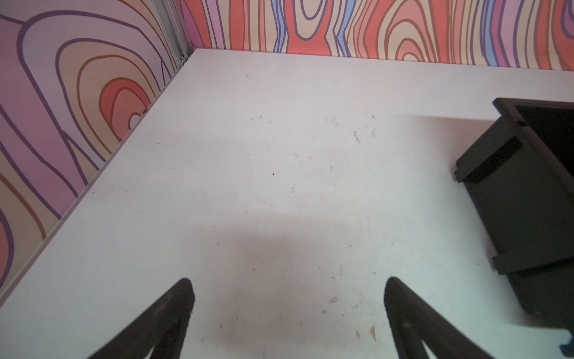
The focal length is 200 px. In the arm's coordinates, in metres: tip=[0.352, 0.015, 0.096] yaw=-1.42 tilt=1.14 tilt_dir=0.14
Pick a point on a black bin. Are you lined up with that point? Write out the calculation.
Black bin: at (515, 170)
Going straight down, the gripper lands at: (285, 315)
Error right in the picture ≈ 0.202 m
Error up in the picture ≈ 0.093 m
Picture right, in the arm's axes = (cos(yaw), sin(yaw)) = (cos(-1.42), sin(-1.42)) = (0.150, -0.989)
Picture up, in the arm's axes = (-sin(yaw), cos(yaw)) = (0.989, 0.150)
Move = error right · picture right + error up · picture up = 0.202 · (0.150, -0.989) + 0.093 · (0.989, 0.150) = (0.122, -0.186) m
Goal = tip + move = (0.352, 0.015) + (0.122, -0.186) = (0.474, -0.171) m
Distance to move = √(0.122² + (-0.186)²) = 0.222 m
Lined up (within 0.02 m)? 0.222 ≥ 0.02, so no
